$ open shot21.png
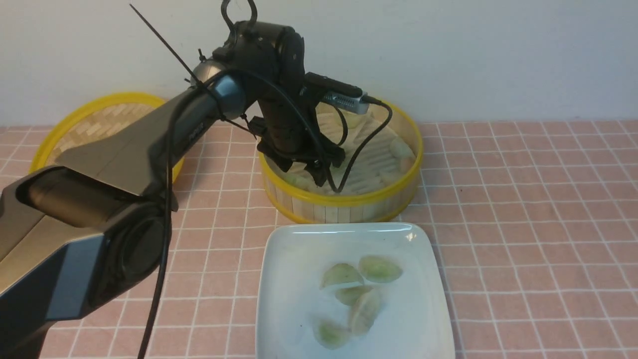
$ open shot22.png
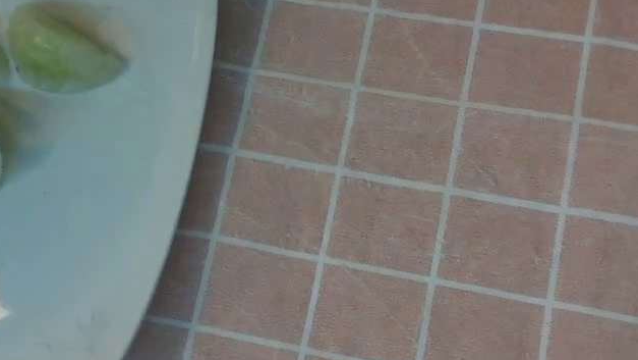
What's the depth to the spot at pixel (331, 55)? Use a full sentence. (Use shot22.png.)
The spot at pixel (331, 55) lies at roughly 41.9 cm from the camera.
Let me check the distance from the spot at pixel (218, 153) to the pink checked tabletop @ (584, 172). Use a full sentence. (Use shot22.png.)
The distance separating the spot at pixel (218, 153) and the pink checked tabletop @ (584, 172) is roughly 15.7 cm.
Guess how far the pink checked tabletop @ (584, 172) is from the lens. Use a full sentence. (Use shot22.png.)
The distance between the camera and the pink checked tabletop @ (584, 172) comes out to 39.1 cm.
